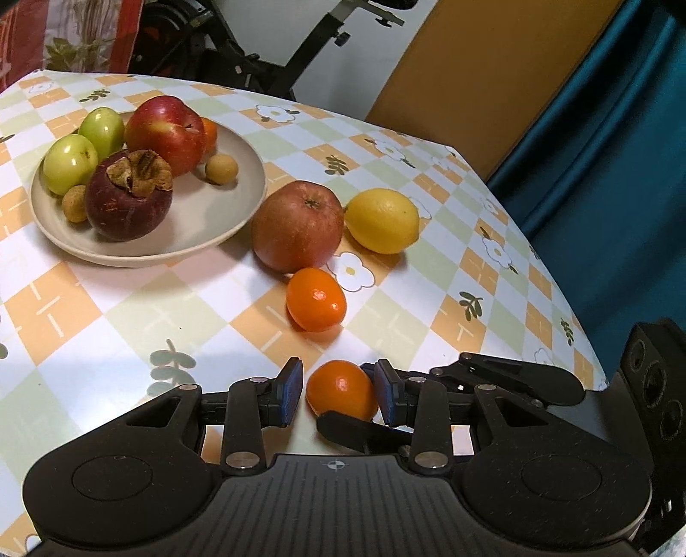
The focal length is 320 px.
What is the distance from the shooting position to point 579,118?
47.1 centimetres

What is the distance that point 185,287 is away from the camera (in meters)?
0.185

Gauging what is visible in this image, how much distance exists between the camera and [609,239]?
0.399m

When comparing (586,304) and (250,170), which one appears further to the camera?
(586,304)

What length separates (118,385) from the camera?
13.3 cm

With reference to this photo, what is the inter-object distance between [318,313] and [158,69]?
1.210m

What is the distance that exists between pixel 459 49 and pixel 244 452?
0.706m

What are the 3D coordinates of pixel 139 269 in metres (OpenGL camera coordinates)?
(-0.125, 0.013, -0.177)

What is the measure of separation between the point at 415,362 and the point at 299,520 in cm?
19.5

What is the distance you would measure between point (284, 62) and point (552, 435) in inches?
53.92

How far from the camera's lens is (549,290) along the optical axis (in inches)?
16.48

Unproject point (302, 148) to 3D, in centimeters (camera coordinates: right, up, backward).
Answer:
(-4.1, 16.4, -34.7)

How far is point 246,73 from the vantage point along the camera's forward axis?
0.693m

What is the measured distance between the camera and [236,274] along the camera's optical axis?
208 millimetres

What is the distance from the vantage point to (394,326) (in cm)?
24.0

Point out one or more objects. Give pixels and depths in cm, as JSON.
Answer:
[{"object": "plate", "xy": [244, 173], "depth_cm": 25.3}]

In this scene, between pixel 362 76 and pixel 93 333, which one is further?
pixel 362 76

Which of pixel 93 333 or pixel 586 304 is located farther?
pixel 586 304
